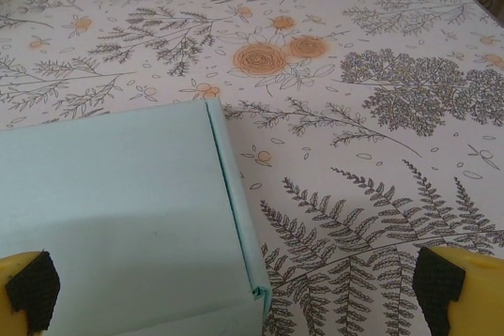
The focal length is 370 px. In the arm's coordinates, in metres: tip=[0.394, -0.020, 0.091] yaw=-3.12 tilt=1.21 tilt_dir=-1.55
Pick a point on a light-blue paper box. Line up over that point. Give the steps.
Light-blue paper box: at (90, 222)
Spot straight below the gripper: (237, 316)
Gap right in the picture ≈ -0.055 m
Gap up in the picture ≈ 0.032 m
Picture right, in the arm's axes = (cos(yaw), sin(yaw)) = (cos(-3.12), sin(-3.12)) = (-1.000, -0.022)
Picture up, in the arm's axes = (-sin(yaw), cos(yaw)) = (0.022, -1.000)
Move = gap right · picture right + gap up · picture up = -0.055 · (-1.000, -0.022) + 0.032 · (0.022, -1.000) = (0.056, -0.031) m
New position = tip + move = (0.394, -0.020) + (0.056, -0.031) = (0.450, -0.051) m
Distance to move = √(0.056² + (-0.031)²) = 0.064 m
Lined up before the move (within 0.02 m)? 0.064 ≥ 0.02, so no
